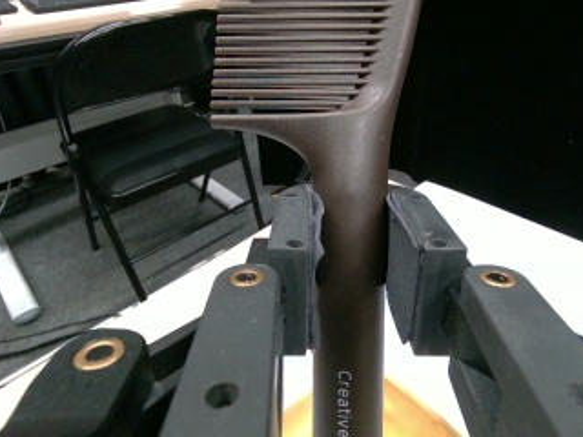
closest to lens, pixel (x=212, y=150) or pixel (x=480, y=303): pixel (x=480, y=303)
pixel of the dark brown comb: (x=350, y=164)
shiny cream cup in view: No
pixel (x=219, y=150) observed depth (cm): 108.5
